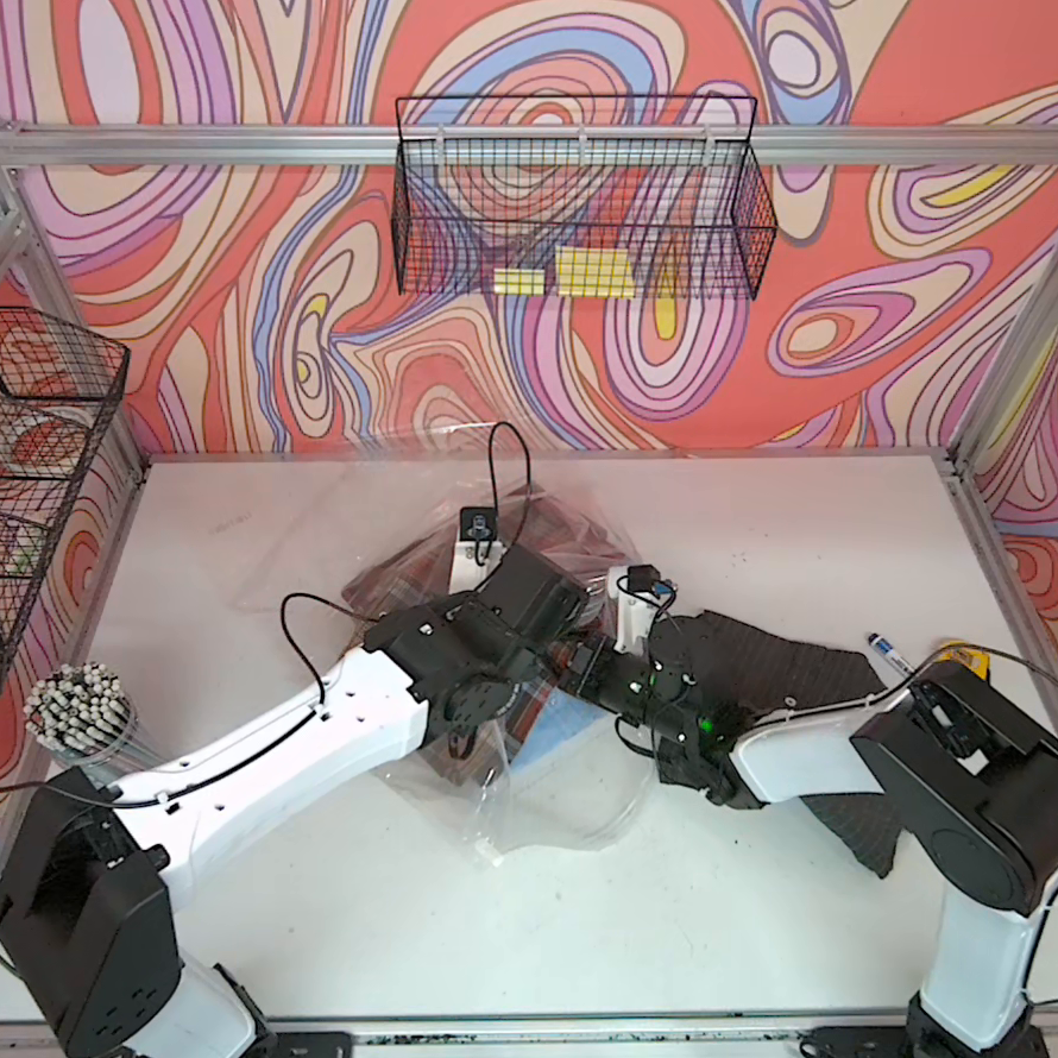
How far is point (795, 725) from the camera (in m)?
0.666
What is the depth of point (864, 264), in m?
1.056
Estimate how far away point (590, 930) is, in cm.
83.2
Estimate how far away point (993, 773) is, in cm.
53.4
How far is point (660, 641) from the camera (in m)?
0.747
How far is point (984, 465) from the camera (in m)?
1.245
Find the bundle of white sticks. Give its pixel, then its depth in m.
(73, 706), 0.773 m
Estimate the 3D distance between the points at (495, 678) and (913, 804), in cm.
26.6
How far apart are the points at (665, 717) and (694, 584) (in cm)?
32.5
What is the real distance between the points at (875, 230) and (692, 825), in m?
0.713
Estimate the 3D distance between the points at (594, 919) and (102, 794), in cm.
54.3
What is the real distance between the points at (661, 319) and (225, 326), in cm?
55.5
